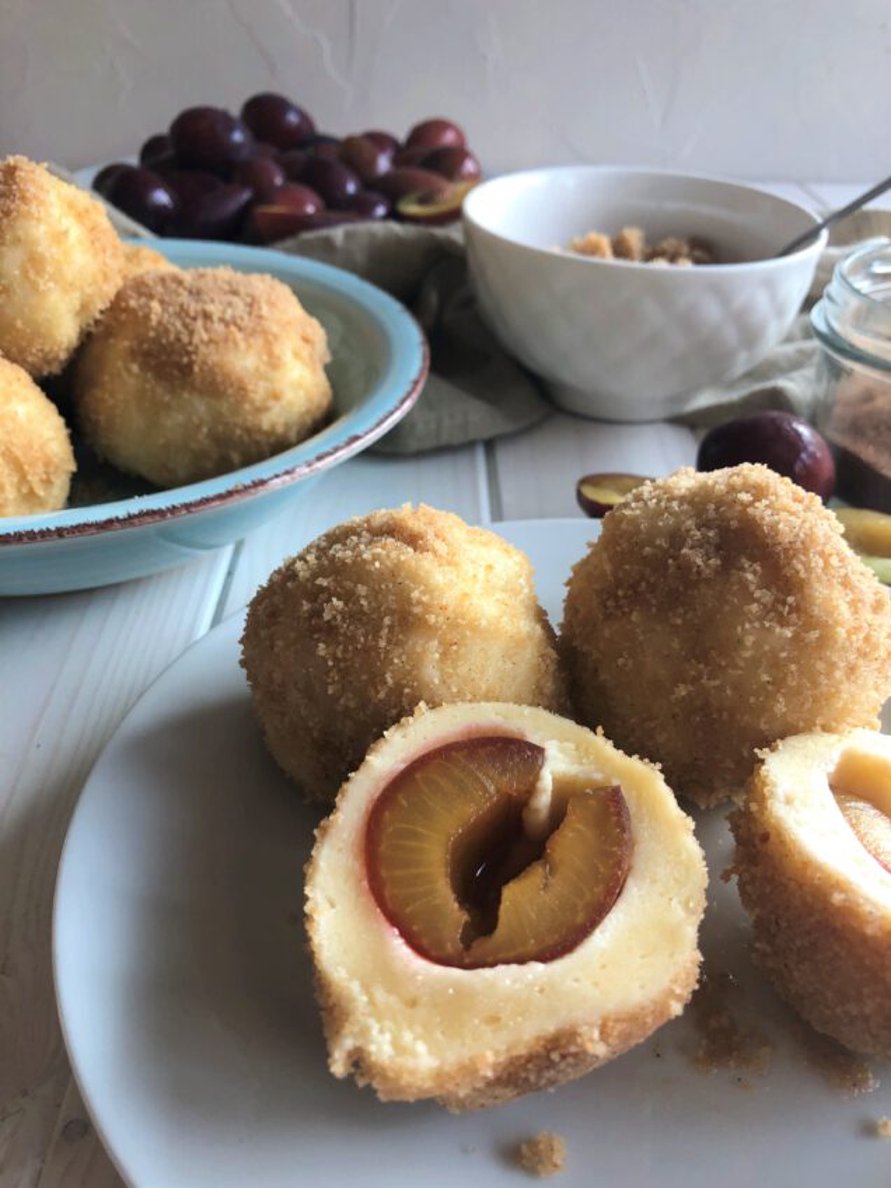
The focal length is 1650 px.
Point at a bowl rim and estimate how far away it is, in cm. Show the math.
Position in the image: (645, 265)
Endpoints: (463, 206), (827, 240)
Size in the image = √((827 − 463)² + (240 − 206)²) = 366 px
Actual size ≈ 13.9 cm
Depth = focal length × actual size ÷ size in the image = 1650 × 13.9 ÷ 366 = 62.7 cm
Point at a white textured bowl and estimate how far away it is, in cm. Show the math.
Position in the image: (624, 300)
Endpoints: (472, 269), (803, 297)
Size in the image = √((803 − 472)² + (297 − 269)²) = 332 px
Actual size ≈ 12.9 cm
Depth = focal length × actual size ÷ size in the image = 1650 × 12.9 ÷ 332 = 64.1 cm
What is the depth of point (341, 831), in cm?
42.3
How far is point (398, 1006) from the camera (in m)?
0.40
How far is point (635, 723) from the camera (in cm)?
46.7
